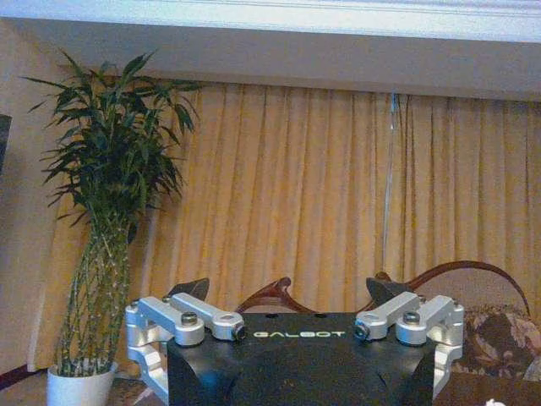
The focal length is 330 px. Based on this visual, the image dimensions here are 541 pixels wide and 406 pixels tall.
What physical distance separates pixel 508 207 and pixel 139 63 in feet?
8.80

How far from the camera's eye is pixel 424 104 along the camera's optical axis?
8.559ft

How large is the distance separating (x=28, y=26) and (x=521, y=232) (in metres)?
3.62

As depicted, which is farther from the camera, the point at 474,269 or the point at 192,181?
the point at 192,181

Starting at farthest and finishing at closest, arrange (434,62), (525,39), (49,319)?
(49,319)
(434,62)
(525,39)

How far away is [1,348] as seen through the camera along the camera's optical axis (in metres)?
2.16

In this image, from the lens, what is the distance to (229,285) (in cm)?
244.8

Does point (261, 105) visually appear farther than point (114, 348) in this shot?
Yes

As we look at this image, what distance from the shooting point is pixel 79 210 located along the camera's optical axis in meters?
2.49

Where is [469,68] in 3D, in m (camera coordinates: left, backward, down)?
(-1.257, -2.096, -0.887)

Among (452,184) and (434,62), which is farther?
(452,184)

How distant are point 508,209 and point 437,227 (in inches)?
21.45

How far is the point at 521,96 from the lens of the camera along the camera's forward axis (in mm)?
2415

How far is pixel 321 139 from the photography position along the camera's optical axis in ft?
8.43

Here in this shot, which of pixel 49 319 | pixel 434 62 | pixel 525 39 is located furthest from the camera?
pixel 49 319

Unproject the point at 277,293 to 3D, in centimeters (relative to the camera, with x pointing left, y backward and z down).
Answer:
(-3.2, -190.1, 49.5)

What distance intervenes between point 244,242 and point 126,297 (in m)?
0.90

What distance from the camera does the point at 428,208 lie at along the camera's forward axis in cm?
248.0

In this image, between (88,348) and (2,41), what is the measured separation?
6.289 ft

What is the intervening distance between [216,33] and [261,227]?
4.321ft

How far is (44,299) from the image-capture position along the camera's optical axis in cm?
244.9

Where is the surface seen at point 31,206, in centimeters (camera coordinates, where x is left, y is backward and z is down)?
(169.3, -231.7, -0.4)

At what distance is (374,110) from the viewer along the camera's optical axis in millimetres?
2584
